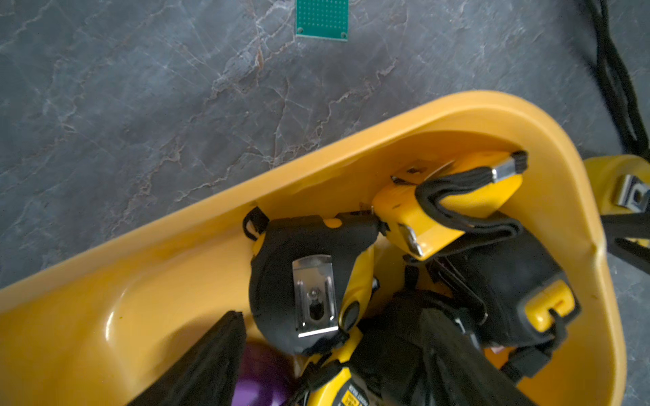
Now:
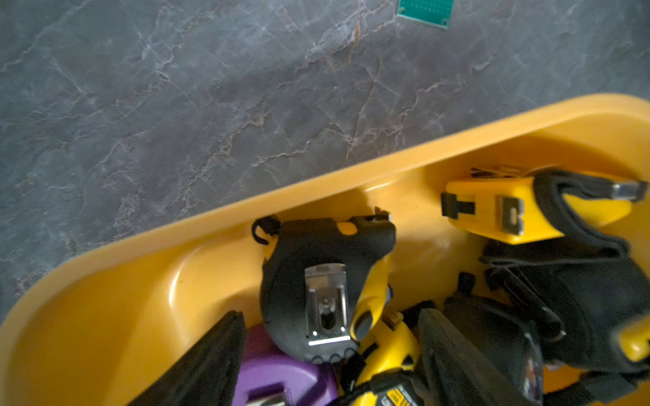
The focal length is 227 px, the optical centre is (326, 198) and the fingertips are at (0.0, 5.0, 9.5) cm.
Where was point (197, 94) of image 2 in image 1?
[107, 140]
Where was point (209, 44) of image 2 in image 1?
[111, 90]
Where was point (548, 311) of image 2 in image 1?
[473, 295]
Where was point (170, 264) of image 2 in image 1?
[107, 300]
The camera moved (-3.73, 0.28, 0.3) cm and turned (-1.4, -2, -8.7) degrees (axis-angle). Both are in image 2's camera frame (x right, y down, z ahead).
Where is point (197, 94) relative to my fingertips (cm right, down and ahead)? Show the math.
In image 1: (107, 140)
Lens distortion: small
With the camera's turn undone = (107, 140) rotated by (1.4, 2, 8.7) degrees = (131, 105)
Shift in x = 131 - 197 = -66 px
Pixels from centre = 131 - 326 = -195 px
Depth = (focal length * move right - pixels from centre * move ahead) / shift = (227 * (-3.73) - (-195) * 0.3) / (-66) = (-846.71 - (-58.5)) / (-66) = -788.21 / (-66) = 11.9 cm
Right of the camera ~ -6.8 cm
Down from the camera ~ -5.1 cm
From the fingertips = (right, down, depth) - fingertips = (-6.8, -5.1, 11.9) - (0.0, 5.0, 9.5) = (-6.8, -10.1, 2.4) cm
Would closing now pinch that exact spot? no
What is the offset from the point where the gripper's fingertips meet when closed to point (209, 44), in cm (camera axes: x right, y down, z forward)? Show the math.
In image 1: (111, 90)
Lens distortion: small
With the camera's turn undone = (111, 90) rotated by (1.4, 2, 8.7) degrees = (141, 56)
Shift in x = 141 - 209 = -68 px
Pixels from centre = 141 - 326 = -185 px
Depth = (focal length * move right - pixels from centre * move ahead) / shift = (227 * (-3.73) - (-185) * 0.3) / (-68) = (-846.71 - (-55.5)) / (-68) = -791.21 / (-68) = 11.6 cm
Right of the camera ~ -6.0 cm
Down from the camera ~ -7.4 cm
From the fingertips = (right, down, depth) - fingertips = (-6.0, -7.4, 11.6) - (0.0, 5.0, 9.5) = (-6.0, -12.4, 2.1) cm
Would closing now pinch that exact spot? no
